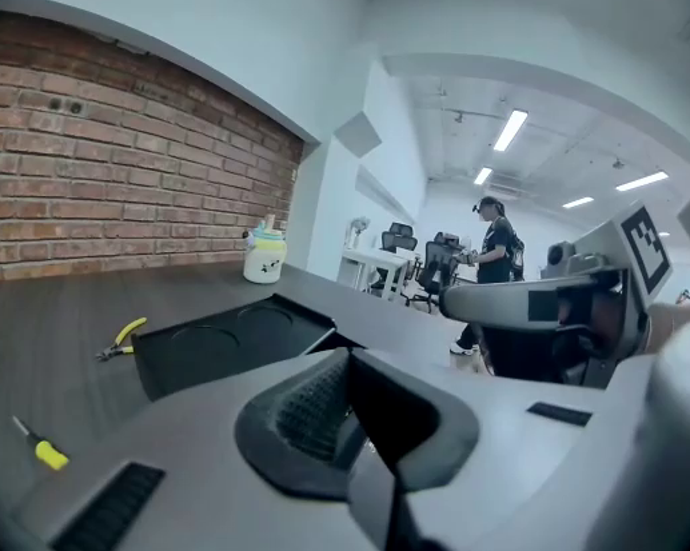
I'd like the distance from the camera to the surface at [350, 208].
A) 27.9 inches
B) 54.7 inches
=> B
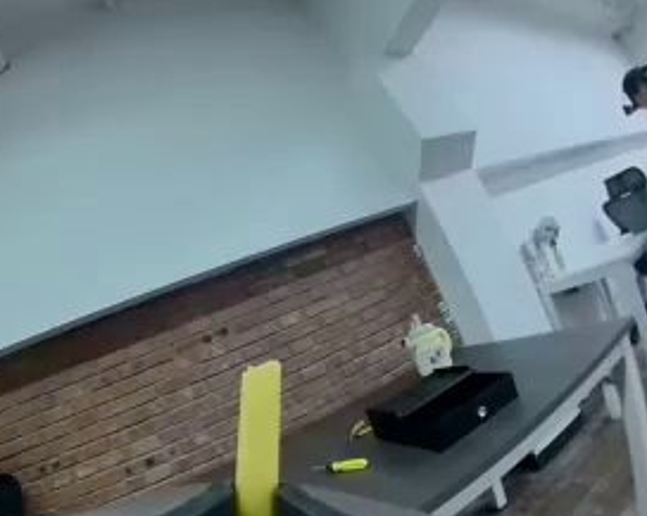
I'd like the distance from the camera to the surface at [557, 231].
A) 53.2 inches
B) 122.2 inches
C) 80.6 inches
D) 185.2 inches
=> C
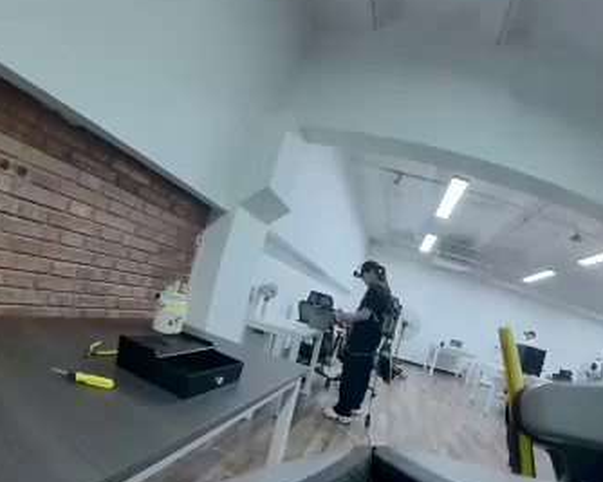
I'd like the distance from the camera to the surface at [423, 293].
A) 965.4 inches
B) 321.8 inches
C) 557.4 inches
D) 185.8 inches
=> D
